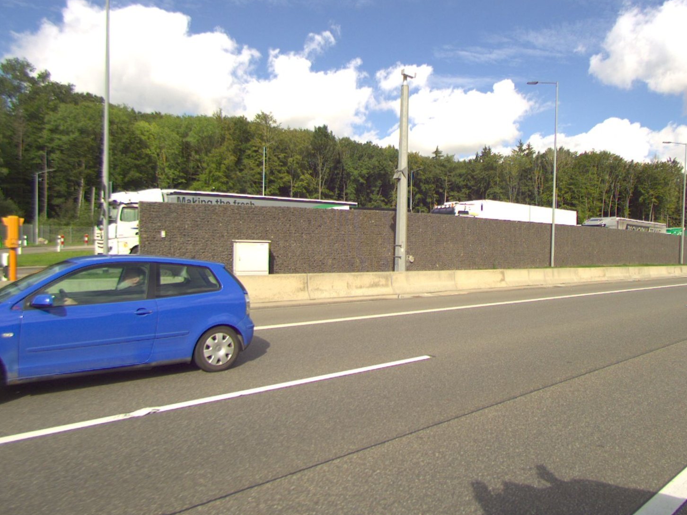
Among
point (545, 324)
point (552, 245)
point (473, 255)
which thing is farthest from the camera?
point (552, 245)

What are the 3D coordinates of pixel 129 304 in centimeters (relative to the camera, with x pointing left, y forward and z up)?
(238, 541, -50)

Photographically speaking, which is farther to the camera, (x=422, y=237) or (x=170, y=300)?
(x=422, y=237)

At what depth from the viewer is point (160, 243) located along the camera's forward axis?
17.3 m

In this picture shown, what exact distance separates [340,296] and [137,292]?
28.3 feet

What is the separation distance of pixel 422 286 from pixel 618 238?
88.4 feet

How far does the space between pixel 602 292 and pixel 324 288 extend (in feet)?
37.4

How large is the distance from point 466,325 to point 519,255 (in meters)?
20.1

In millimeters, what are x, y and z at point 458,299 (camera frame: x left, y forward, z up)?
(-3836, 15351, -1322)

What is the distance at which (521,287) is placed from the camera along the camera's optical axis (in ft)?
66.0

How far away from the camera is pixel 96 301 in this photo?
17.3 ft

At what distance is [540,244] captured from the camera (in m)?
29.4

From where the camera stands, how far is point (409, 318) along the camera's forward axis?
10802mm

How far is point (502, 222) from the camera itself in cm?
2686

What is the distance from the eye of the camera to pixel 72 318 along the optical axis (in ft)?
16.6

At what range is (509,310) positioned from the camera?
1215cm

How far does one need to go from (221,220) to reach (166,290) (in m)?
12.7

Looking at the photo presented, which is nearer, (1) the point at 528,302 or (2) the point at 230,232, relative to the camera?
(1) the point at 528,302

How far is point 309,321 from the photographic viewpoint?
10243 mm

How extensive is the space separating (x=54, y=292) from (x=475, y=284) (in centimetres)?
1641

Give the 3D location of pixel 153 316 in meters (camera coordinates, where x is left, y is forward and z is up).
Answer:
(2.16, 5.51, -0.64)

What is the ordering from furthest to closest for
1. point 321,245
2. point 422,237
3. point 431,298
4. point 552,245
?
point 552,245
point 422,237
point 321,245
point 431,298
